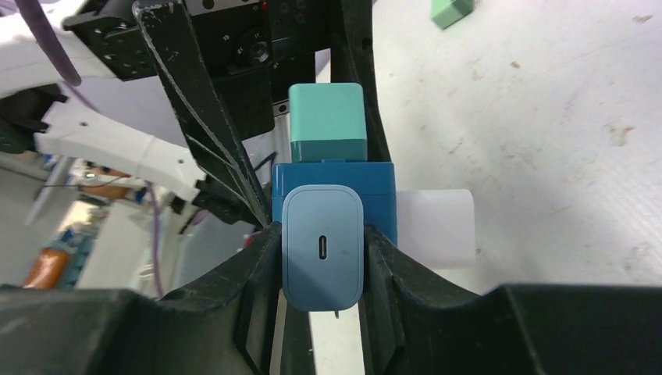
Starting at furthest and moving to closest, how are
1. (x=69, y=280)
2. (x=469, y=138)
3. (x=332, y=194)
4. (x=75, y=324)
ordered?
(x=69, y=280), (x=469, y=138), (x=332, y=194), (x=75, y=324)

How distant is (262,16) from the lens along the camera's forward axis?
7.56 inches

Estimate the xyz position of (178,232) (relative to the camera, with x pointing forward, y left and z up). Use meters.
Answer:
(1.141, 0.507, -0.153)

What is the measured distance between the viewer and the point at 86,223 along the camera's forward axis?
100.70 inches

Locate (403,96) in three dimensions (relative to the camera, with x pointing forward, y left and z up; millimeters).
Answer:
(447, -99, 119)

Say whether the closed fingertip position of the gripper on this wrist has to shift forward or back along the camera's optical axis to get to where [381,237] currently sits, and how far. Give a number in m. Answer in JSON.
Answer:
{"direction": "back", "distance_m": 0.030}

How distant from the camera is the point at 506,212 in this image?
0.898 feet

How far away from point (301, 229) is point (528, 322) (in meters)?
0.09

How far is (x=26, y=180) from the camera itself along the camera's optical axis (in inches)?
95.83

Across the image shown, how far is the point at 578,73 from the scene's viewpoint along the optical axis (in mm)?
272

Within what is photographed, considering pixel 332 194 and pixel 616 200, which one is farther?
pixel 616 200

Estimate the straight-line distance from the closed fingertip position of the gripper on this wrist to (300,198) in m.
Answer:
0.04

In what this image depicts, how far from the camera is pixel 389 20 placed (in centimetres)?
56.1

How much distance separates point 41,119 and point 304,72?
35.9 centimetres

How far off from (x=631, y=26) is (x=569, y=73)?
4.7 centimetres

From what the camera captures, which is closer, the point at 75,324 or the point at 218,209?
the point at 75,324

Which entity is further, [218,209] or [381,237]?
[218,209]

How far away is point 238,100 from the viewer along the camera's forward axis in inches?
8.47

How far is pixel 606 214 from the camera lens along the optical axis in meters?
0.22

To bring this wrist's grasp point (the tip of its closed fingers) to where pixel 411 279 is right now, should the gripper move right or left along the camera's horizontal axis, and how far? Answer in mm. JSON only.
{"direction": "right", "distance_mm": 23}

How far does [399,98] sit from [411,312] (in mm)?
431

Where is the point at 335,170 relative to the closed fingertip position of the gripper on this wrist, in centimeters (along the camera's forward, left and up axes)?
(1.2, -0.6, 2.6)

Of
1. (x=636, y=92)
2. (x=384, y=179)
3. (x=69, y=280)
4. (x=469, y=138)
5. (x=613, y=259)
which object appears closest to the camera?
(x=384, y=179)

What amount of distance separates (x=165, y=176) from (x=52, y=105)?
0.494 ft

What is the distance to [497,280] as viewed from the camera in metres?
0.26

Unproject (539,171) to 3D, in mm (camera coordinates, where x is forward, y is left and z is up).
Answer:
(265, -166, 12)

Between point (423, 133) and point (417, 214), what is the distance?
0.794ft
